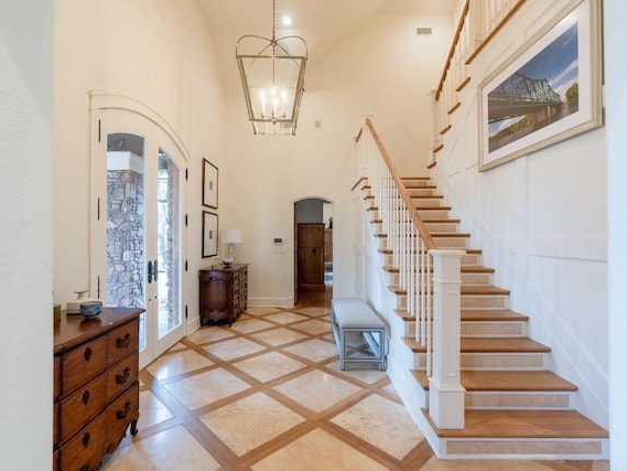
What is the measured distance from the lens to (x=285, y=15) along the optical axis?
518 cm

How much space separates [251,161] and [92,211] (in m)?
4.16

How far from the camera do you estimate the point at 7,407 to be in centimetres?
54

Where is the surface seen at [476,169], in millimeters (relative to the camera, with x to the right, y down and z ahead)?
(1959, -797, 3739)

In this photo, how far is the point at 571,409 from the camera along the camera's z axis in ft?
7.47

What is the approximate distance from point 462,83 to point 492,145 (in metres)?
1.25

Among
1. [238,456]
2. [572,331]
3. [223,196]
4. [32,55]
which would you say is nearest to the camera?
[32,55]

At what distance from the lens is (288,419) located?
2402 mm

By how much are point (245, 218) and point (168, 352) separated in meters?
3.23

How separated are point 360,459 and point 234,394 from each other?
4.23 ft

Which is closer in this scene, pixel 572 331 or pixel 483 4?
pixel 572 331

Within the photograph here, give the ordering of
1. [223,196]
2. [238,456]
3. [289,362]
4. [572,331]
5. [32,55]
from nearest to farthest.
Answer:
1. [32,55]
2. [238,456]
3. [572,331]
4. [289,362]
5. [223,196]

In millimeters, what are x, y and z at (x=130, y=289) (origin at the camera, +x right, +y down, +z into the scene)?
(-1877, 553, 3089)

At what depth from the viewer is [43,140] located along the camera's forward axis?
640 millimetres

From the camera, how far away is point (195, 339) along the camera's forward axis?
167 inches

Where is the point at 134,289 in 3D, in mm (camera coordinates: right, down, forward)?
(-1869, 564, 3154)

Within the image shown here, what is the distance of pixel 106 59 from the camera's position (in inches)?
103

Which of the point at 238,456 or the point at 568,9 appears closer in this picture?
the point at 238,456

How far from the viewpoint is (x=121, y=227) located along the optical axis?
297cm

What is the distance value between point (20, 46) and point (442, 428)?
2597 millimetres

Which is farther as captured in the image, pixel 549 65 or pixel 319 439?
pixel 549 65

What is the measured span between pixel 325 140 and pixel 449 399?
5.33 m

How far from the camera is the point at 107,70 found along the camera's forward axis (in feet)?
8.65
